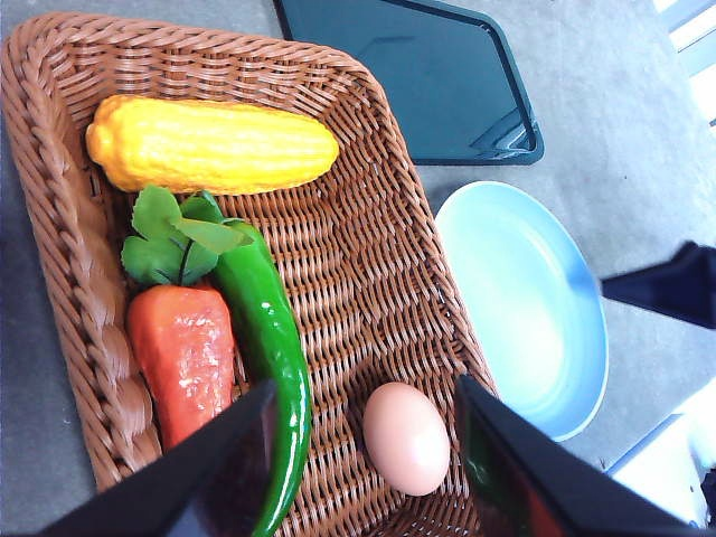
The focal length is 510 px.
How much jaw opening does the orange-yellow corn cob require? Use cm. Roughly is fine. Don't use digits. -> four centimetres
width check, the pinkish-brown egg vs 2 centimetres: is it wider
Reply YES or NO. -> YES
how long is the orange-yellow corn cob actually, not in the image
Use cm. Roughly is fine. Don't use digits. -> thirteen centimetres
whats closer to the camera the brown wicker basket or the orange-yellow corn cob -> the orange-yellow corn cob
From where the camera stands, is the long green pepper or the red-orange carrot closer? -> the red-orange carrot
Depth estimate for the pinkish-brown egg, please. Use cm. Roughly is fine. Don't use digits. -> twenty-six centimetres
